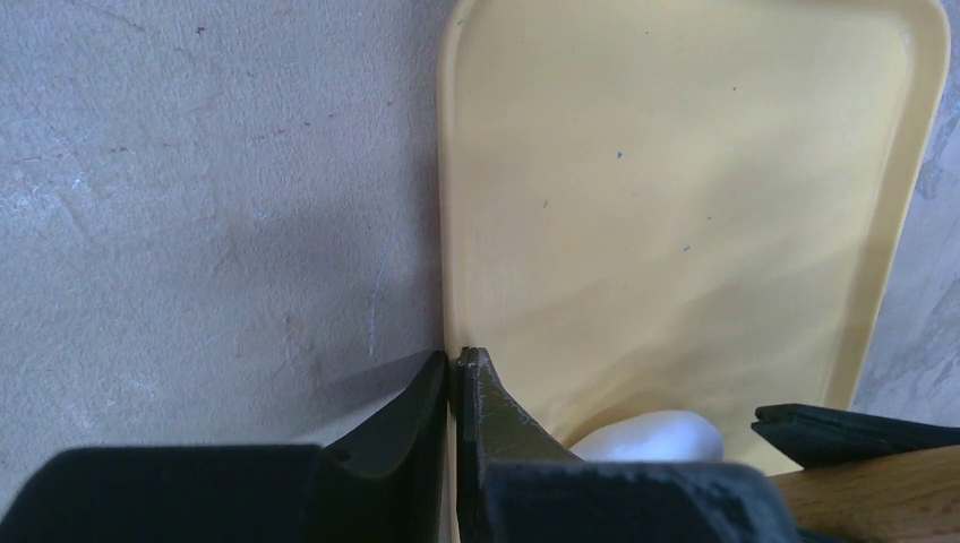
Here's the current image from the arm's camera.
In image terms, the vertical direction the yellow tray @ (685, 136) must move to reach the wooden rolling pin @ (884, 498) is down.
Since the yellow tray @ (685, 136) won't move, the wooden rolling pin @ (884, 498) must go to the left in the image to meet it.
